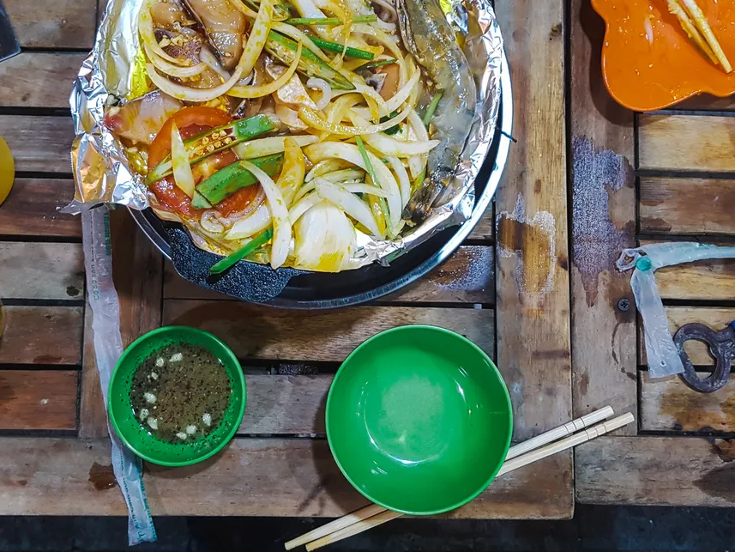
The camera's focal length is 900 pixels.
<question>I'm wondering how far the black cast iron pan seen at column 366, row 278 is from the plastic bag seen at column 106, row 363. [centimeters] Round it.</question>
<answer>Taking depth into account, the plastic bag seen at column 106, row 363 and the black cast iron pan seen at column 366, row 278 are 16cm apart.</answer>
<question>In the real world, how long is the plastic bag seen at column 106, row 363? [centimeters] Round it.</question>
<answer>The longest side of the plastic bag seen at column 106, row 363 is approximately 20cm.</answer>
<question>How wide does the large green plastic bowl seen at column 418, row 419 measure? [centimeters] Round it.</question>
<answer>The large green plastic bowl seen at column 418, row 419 has a width of 11cm.</answer>
